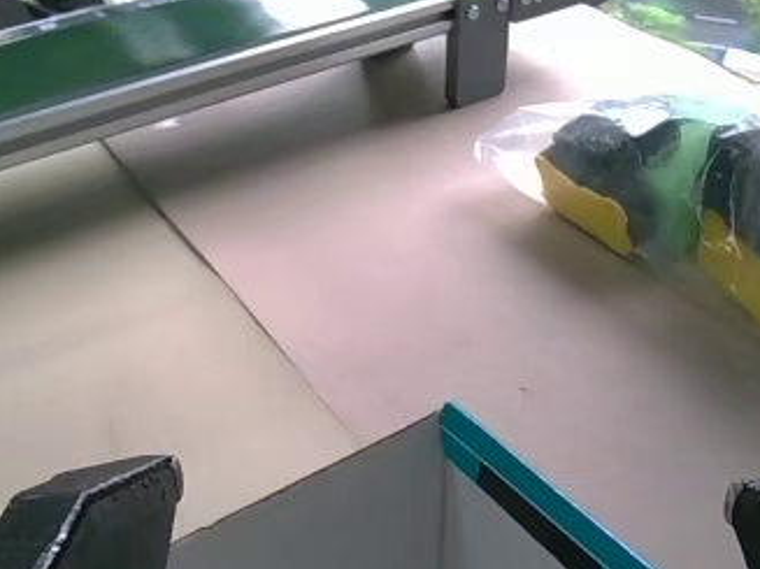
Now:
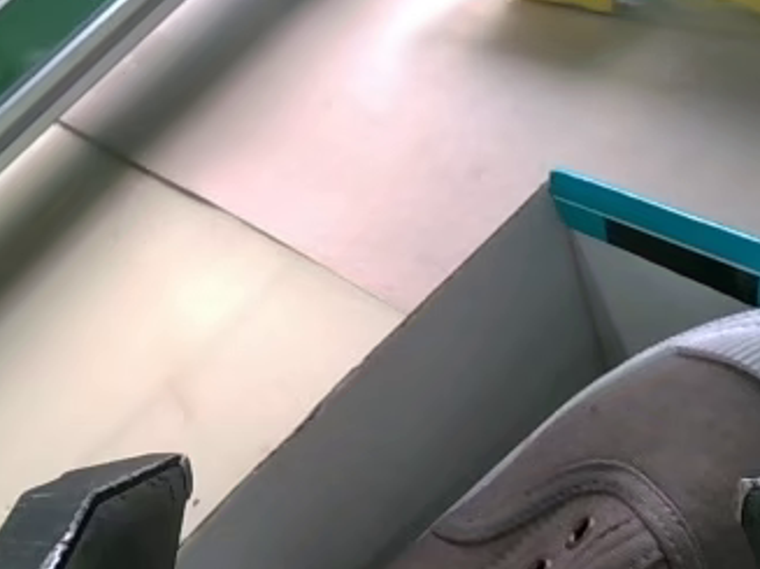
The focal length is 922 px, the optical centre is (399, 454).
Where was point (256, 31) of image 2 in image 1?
[312, 140]
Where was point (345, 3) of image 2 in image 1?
[399, 151]
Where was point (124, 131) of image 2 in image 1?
[159, 174]
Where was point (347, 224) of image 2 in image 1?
[331, 338]
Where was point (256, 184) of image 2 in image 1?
[261, 270]
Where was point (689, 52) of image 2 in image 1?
[679, 317]
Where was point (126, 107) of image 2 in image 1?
[167, 153]
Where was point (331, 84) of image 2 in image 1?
[361, 213]
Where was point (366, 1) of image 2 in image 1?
[418, 157]
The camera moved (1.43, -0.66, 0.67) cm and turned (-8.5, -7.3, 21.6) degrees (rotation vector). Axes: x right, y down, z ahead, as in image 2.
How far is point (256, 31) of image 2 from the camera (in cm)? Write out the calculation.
In image 1: (312, 140)
Lens distortion: small
With the camera's turn undone = (312, 140) rotated by (8.5, 7.3, -21.6) degrees = (284, 22)
Shift in x = 284 − 256 = 28 px
Pixels from centre = 284 − 399 = -115 px
Depth = (focal length × move right − pixels from centre × move ahead) / shift = (922 × 1.43 − (-115) × 0.67) / 28 = (1318.46 − (-77.05)) / 28 = 1395.51 / 28 = 49.8 cm
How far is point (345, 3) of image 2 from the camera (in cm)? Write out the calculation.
In image 1: (399, 151)
Lens distortion: small
With the camera's turn undone = (399, 151) rotated by (8.5, 7.3, -21.6) degrees = (372, -6)
Shift in x = 372 − 345 = 27 px
Pixels from centre = 372 − 399 = -27 px
Depth = (focal length × move right − pixels from centre × move ahead) / shift = (922 × 1.43 − (-27) × 0.67) / 27 = (1318.46 − (-18.09)) / 27 = 1336.55 / 27 = 49.5 cm
